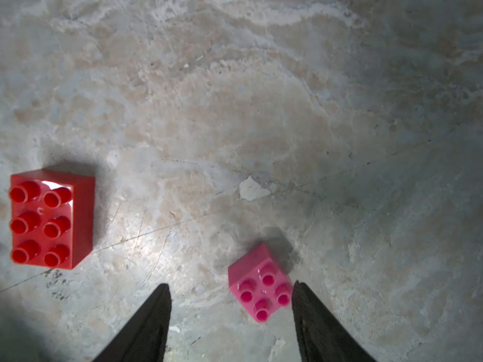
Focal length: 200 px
Relative to my gripper, is the pink brick on the left or the right?
Right
How far off is the pink brick from whoever took this picture? Roughly is fine.
12 cm
